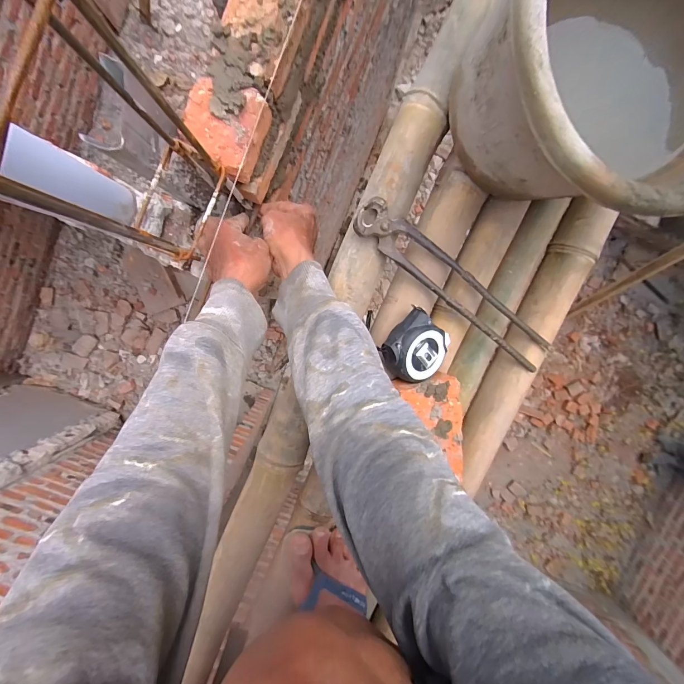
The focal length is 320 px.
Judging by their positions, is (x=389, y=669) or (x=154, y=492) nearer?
(x=389, y=669)

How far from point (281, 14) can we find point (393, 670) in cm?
57.4

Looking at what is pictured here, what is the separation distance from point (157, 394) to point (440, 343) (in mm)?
308

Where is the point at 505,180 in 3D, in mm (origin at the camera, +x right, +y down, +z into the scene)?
(172, -170, 341)

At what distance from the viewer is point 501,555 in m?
0.191

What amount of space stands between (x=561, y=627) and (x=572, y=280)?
398 millimetres

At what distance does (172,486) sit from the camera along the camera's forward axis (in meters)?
0.245

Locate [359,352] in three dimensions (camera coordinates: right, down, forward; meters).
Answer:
(0.017, 0.011, 0.322)

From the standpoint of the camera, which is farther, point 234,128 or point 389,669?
point 234,128

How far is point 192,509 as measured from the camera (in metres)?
0.252

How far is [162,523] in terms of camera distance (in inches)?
8.95

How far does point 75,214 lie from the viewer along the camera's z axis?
0.203m

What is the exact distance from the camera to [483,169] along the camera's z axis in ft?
1.153

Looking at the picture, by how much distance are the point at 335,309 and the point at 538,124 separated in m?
0.217

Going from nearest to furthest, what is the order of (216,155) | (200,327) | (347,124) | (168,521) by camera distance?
(168,521), (200,327), (216,155), (347,124)

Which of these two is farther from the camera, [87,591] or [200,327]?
[200,327]

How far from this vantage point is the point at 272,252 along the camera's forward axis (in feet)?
1.354

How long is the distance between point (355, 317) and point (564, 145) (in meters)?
0.218

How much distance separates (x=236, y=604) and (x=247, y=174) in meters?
0.584

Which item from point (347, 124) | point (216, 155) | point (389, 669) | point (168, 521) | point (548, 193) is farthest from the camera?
point (347, 124)

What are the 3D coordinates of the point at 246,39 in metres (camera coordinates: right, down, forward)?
(-0.104, -0.332, 0.355)

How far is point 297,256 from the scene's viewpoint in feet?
1.278

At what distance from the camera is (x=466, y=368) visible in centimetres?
46.1
